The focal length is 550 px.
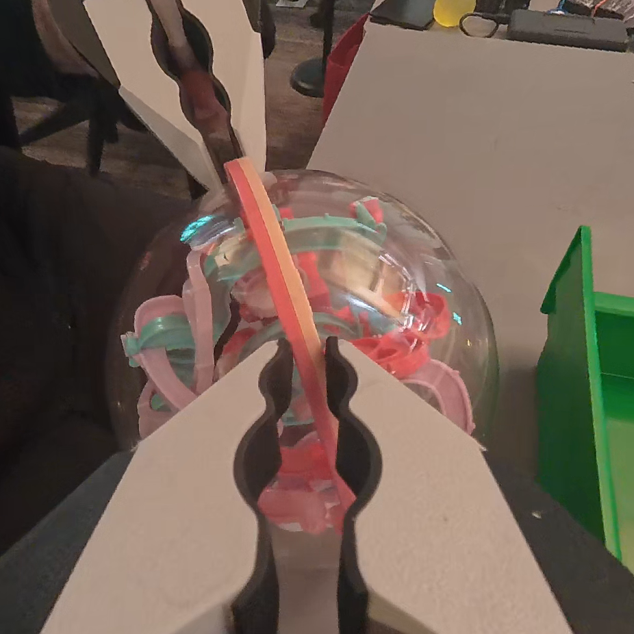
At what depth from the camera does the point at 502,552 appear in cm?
7.2

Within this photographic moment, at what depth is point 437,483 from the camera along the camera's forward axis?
0.085 m

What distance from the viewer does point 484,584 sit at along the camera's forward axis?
0.221 ft

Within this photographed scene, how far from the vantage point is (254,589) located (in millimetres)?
66

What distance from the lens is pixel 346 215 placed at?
0.199 m

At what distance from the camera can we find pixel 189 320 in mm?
174

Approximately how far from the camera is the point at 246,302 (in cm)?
17.1

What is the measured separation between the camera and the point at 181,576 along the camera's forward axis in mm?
68
